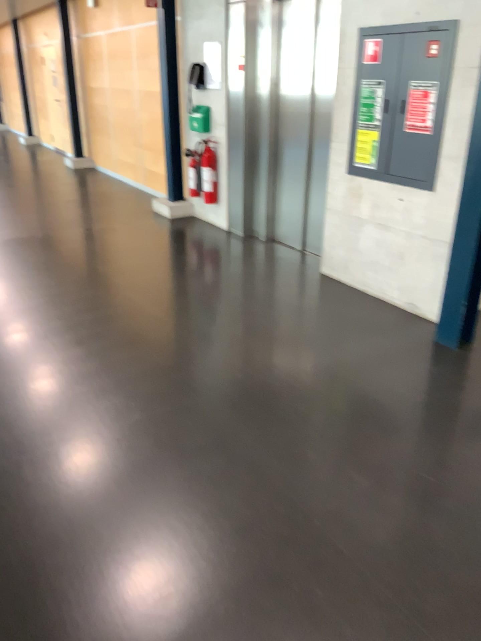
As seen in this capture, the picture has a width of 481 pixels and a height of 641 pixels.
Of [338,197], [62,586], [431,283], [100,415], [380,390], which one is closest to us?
[62,586]

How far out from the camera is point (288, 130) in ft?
16.2

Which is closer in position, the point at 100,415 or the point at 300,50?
the point at 100,415

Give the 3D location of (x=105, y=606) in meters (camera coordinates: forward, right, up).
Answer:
(1.66, -0.41, -0.90)

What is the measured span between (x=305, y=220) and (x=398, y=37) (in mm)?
1883

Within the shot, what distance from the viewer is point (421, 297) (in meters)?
3.63

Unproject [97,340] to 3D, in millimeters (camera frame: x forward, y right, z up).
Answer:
(3338, -882, -168)

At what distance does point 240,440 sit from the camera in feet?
7.94

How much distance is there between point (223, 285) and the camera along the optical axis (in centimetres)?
422

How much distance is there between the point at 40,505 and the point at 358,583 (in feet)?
3.91

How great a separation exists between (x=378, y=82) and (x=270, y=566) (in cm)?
307

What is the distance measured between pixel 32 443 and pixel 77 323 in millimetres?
1309

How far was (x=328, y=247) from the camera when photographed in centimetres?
438

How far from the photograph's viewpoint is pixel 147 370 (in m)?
3.00

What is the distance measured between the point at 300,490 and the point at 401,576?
0.49 m

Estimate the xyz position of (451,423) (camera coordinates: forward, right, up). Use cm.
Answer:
(255, 101, -52)

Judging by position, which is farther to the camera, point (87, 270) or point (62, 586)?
point (87, 270)

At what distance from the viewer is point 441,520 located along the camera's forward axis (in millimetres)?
1984

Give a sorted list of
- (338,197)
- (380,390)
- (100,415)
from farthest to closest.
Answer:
(338,197) > (380,390) > (100,415)

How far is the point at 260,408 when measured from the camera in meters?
2.66

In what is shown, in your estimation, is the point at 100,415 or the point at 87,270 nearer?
the point at 100,415

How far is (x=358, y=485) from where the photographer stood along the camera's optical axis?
2154 millimetres

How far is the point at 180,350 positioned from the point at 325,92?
2.62 metres
